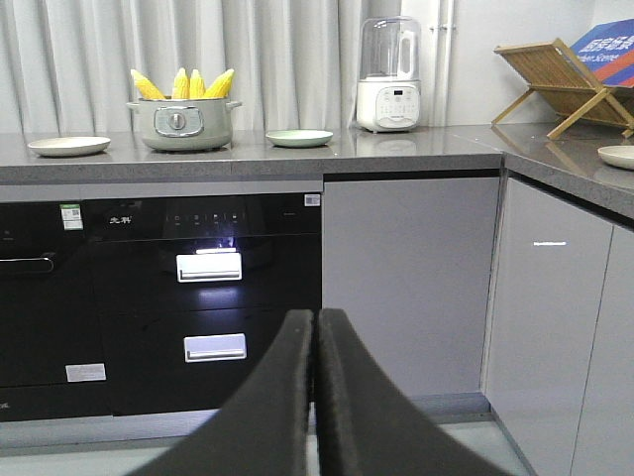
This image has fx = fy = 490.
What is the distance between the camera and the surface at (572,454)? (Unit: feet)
3.3 feet
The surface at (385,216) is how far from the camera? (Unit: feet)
4.1 feet
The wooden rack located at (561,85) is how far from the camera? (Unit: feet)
5.0 feet
